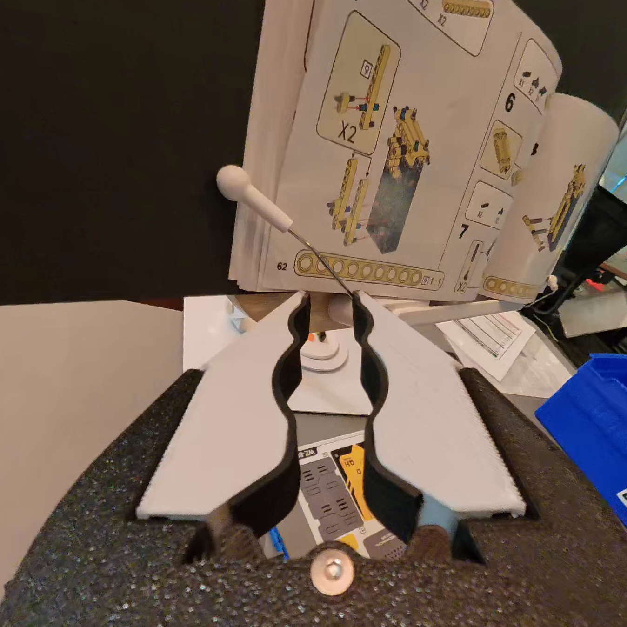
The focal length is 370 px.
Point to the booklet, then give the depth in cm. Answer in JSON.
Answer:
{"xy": [371, 104], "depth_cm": 14.7}

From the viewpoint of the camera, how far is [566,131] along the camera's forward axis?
0.711 feet

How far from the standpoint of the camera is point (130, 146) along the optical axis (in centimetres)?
10.8

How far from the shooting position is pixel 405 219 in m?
0.178

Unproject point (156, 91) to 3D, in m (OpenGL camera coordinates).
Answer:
(-0.042, 0.059, -0.107)

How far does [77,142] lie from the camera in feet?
0.333

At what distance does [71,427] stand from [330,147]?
0.676ft

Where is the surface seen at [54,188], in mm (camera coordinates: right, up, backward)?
(-66, 32, -102)

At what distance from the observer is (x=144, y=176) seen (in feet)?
0.370

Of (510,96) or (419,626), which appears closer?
(419,626)

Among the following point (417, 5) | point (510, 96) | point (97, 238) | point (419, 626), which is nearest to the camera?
point (419, 626)

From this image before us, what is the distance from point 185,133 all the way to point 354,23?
7.1 centimetres

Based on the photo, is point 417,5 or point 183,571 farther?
point 417,5

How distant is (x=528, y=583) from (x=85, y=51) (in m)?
0.140

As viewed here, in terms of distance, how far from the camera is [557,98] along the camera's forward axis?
0.208 meters

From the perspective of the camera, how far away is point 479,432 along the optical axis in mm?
75

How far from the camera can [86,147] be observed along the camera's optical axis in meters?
0.103

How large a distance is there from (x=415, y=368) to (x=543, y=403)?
447mm
